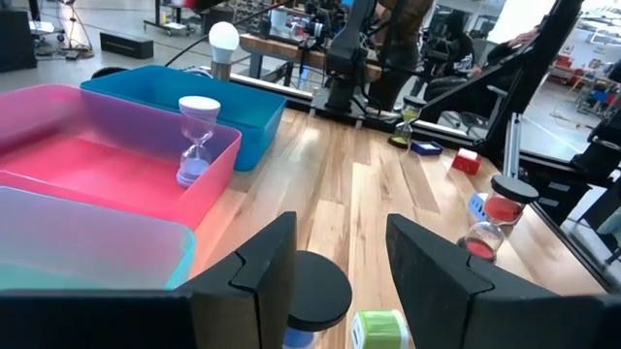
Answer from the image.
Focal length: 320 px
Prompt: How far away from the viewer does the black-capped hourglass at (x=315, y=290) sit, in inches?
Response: approx. 6.1 in

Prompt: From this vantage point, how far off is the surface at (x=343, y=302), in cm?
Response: approx. 15.2 cm

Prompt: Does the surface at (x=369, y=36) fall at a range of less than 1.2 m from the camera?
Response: yep

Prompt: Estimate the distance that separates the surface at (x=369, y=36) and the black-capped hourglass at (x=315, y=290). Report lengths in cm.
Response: approx. 62.8 cm

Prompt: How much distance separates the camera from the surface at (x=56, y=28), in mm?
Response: approx. 3269 mm

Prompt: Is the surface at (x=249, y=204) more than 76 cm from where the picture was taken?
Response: nope

